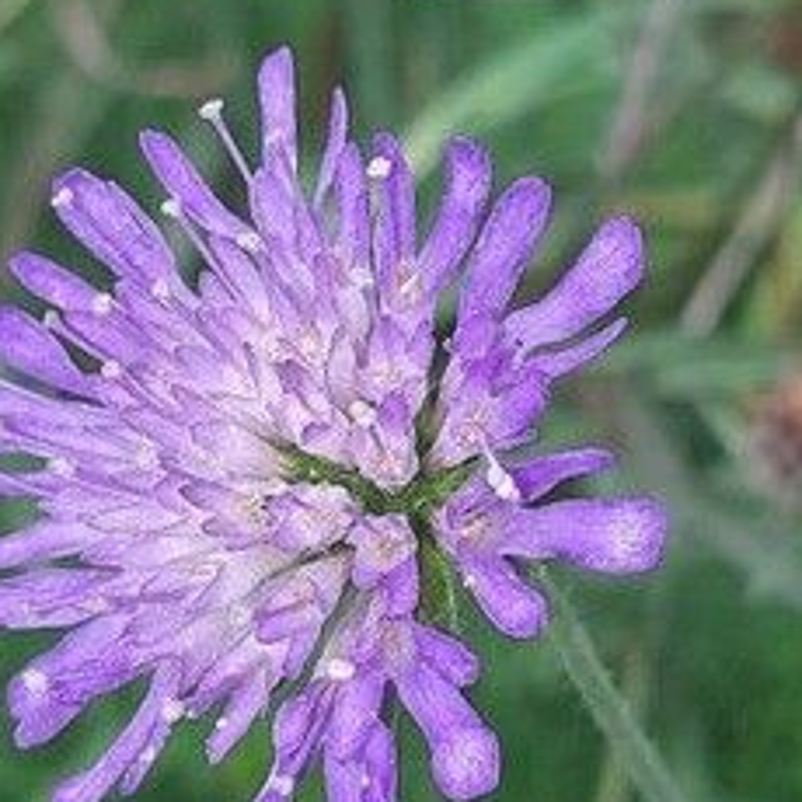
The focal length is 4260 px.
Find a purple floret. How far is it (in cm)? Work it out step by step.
Location: (284, 468)
Edges: (130, 789), (402, 155)
Apparent size = √((402 − 130)² + (789 − 155)²) = 690 px
Actual size ≈ 3.0 cm
Distance from the camera = focal length × actual size ÷ apparent size = 4260 × 3.0 ÷ 690 = 18.5 cm
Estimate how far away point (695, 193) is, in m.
0.268
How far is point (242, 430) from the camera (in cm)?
18.7
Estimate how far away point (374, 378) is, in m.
0.183
